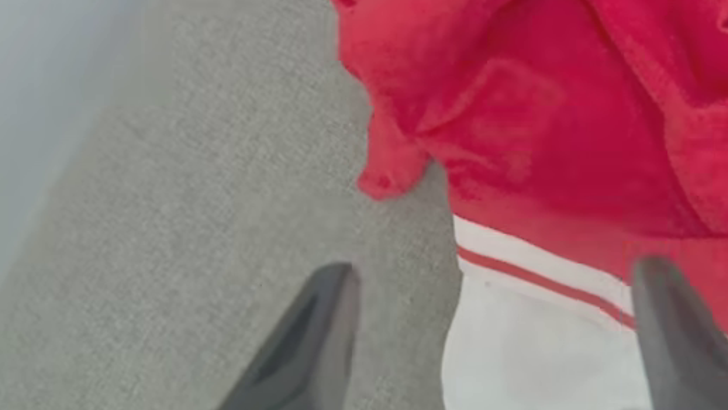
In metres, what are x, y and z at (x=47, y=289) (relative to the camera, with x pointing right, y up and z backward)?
(-0.137, -0.038, -0.342)

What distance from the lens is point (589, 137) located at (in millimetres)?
209

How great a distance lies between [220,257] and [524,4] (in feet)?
0.516

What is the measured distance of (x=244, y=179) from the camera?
29.7cm

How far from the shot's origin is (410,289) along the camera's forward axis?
0.253 metres

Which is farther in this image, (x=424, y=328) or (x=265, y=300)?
(x=265, y=300)

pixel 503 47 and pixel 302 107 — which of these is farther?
pixel 302 107

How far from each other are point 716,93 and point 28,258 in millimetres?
307

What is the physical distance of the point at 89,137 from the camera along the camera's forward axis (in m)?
0.349

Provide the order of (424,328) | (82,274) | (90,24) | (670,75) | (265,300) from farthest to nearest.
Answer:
(90,24), (82,274), (265,300), (424,328), (670,75)

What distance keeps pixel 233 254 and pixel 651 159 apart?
168 mm

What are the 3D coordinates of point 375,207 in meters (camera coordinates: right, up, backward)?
(0.005, -0.001, -0.265)

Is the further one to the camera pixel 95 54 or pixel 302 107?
pixel 95 54

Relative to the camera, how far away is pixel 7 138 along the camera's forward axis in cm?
49.6

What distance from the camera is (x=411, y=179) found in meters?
0.254

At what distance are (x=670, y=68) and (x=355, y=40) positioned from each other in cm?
9.4

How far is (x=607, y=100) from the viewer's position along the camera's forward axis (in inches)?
8.06

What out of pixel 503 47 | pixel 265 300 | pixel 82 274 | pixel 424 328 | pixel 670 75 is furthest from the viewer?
pixel 82 274

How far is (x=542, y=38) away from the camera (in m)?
0.211

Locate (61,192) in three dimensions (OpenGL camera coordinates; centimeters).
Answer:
(-13.4, 0.5, -35.1)

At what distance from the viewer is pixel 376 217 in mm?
264

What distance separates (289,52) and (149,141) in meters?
0.076

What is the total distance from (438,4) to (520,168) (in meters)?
0.058
